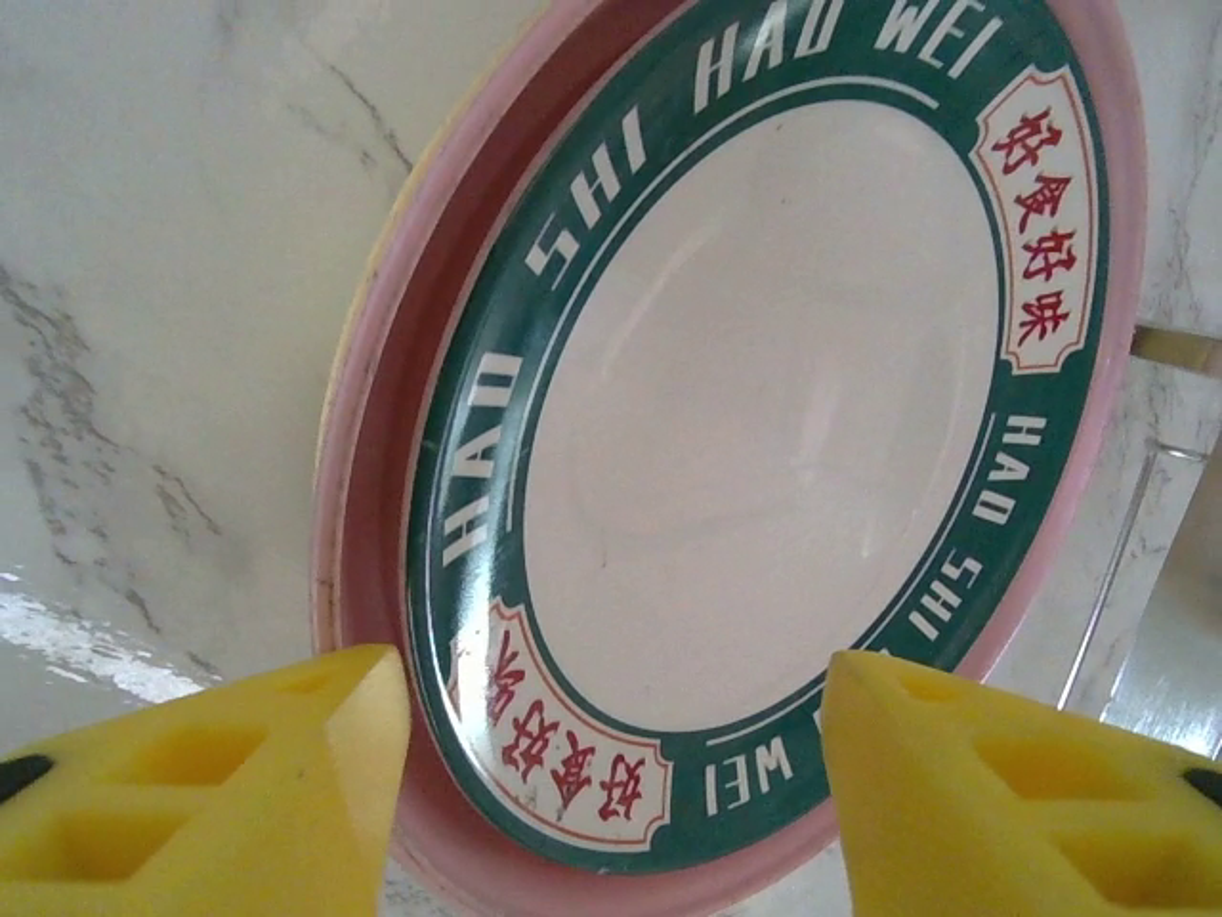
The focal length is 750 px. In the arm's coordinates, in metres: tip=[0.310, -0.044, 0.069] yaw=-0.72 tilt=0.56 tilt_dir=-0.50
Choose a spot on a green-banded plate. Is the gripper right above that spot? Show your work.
Green-banded plate: at (762, 421)
Spot straight below the gripper: (514, 575)
Error right in the image ~ 0.064 m
Error up in the image ~ 0.010 m
Image right, in the arm's axes = (cos(yaw), sin(yaw)) = (cos(-0.72), sin(-0.72)) = (0.752, -0.659)
Image up, in the arm's axes = (-sin(yaw), cos(yaw)) = (0.659, 0.752)
Move = error right * image right + error up * image up = 0.064 * (0.752, -0.659) + 0.010 * (0.659, 0.752) = (0.055, -0.035) m
Target = tip + move = (0.310, -0.044) + (0.055, -0.035) = (0.365, -0.079) m
Length of the move = sqrt(0.055**2 + (-0.035)**2) = 0.065 m
Lined up (within 0.02 m)? 0.065 >= 0.02, so no
